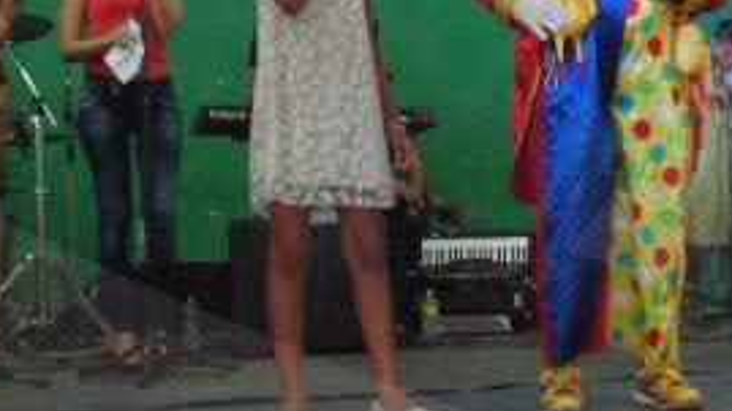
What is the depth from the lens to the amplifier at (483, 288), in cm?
421.1
